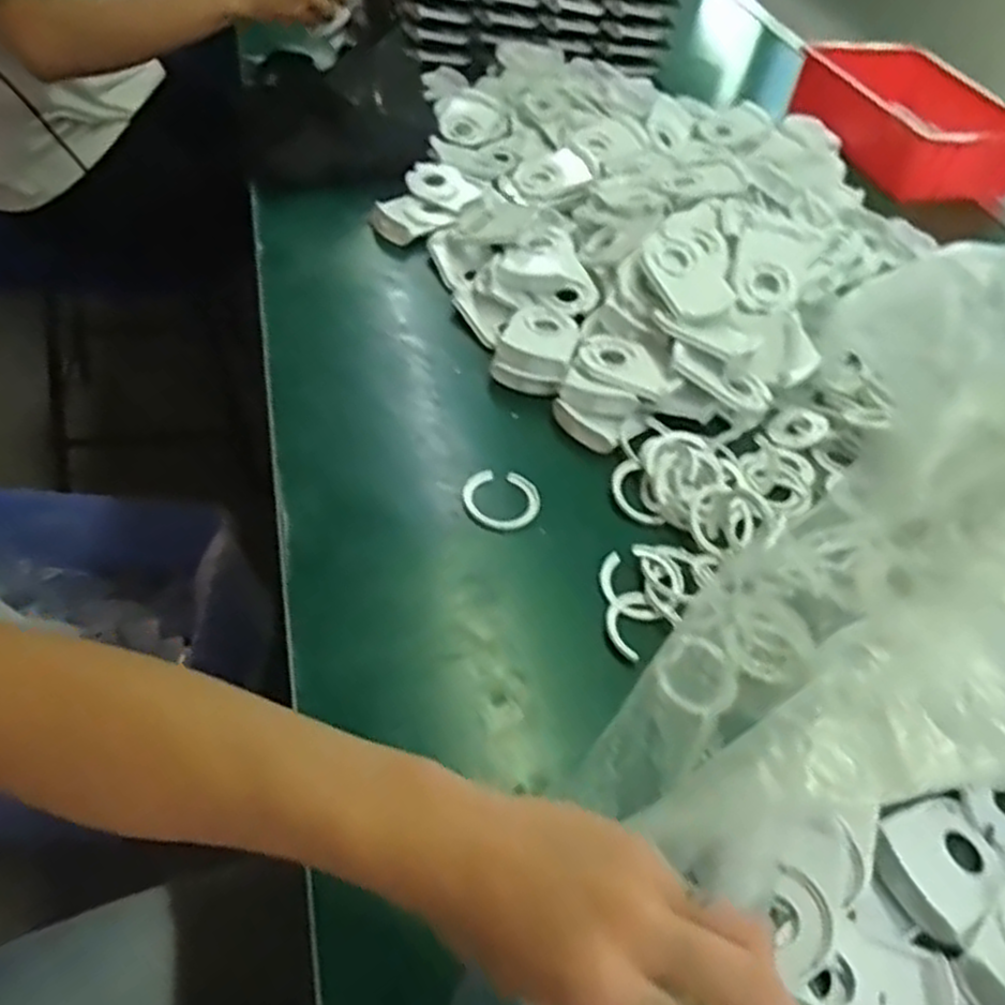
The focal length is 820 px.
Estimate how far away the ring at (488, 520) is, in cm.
56.4
